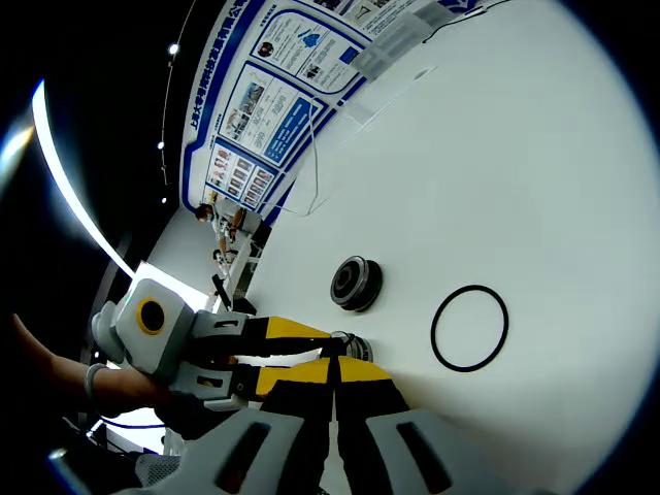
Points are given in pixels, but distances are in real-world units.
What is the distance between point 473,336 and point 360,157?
33.5cm

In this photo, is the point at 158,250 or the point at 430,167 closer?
the point at 430,167

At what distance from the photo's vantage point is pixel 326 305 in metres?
0.21

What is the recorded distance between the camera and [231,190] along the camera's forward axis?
10.527 ft

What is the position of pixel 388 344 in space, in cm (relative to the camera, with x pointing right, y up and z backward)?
(3.4, -5.7, -12.7)

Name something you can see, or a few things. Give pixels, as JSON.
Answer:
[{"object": "rubber ring already freed", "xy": [433, 333]}]

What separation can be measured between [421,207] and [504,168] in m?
0.07

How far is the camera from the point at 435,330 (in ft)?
0.34

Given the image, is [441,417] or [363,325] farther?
[363,325]

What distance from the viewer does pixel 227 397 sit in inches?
4.20

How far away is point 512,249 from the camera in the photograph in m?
0.08

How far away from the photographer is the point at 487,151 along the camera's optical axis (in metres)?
0.12

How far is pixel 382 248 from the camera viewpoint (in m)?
0.18

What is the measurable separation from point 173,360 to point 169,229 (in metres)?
4.91

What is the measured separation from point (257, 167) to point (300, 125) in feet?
3.16

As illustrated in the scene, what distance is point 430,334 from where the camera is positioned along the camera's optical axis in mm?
104

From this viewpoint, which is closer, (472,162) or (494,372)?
(494,372)

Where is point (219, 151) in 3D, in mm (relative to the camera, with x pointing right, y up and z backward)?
(-1640, 1487, -2552)
